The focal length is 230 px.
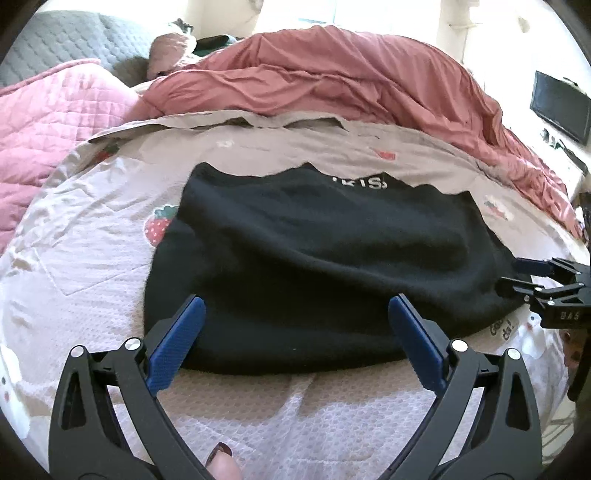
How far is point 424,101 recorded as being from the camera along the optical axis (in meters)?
0.544

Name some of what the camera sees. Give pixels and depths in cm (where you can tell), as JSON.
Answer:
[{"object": "black garment", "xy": [314, 259], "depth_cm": 14.6}, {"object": "dark screen", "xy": [560, 107]}, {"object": "bed cover", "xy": [74, 259]}, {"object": "rumpled red duvet", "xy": [351, 74], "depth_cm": 49.8}, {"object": "pink quilted pillow", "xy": [48, 122]}]

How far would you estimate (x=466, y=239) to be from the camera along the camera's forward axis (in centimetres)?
20.8

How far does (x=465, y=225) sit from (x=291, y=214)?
22.3 cm

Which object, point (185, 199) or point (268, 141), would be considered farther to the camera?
point (268, 141)

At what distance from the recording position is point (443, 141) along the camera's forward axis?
0.521m

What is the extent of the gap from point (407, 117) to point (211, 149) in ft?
1.855

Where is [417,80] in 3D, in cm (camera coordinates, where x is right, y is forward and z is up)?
(37.8, 50.4, 48.0)

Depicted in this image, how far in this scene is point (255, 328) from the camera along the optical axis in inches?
4.92

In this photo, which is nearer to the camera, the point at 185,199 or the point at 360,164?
the point at 185,199

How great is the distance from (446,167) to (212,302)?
1.919ft

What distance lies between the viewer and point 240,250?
148 mm

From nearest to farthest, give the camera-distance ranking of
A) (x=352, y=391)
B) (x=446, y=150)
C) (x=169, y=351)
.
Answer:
(x=169, y=351) < (x=352, y=391) < (x=446, y=150)

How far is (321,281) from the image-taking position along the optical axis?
13.9 cm

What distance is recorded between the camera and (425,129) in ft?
1.789

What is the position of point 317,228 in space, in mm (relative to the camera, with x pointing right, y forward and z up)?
(17, 178, 6)

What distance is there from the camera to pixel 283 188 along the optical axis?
22.2cm

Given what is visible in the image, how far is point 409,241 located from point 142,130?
0.485 metres
